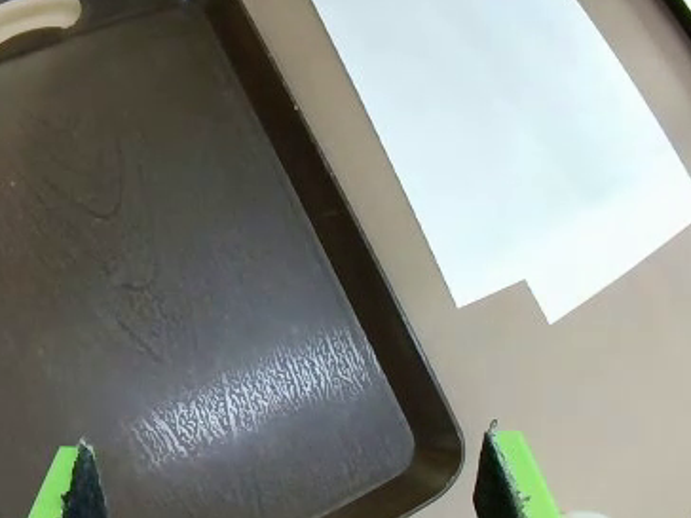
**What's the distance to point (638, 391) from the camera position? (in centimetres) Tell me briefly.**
The camera sees point (638, 391) at a depth of 47.6 centimetres.

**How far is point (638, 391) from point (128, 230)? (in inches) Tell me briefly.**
Measured point to point, point (638, 391) and point (128, 230) are 14.8 inches apart.

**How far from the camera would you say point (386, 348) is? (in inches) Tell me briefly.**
The distance from the camera to point (386, 348) is 16.4 inches.

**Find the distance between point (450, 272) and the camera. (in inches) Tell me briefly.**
The camera is separated from point (450, 272) by 18.0 inches.

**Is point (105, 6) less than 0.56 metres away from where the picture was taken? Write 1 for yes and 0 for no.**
1

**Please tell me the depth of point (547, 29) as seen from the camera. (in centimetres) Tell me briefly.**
Along the camera's viewing axis, point (547, 29) is 54.9 centimetres out.

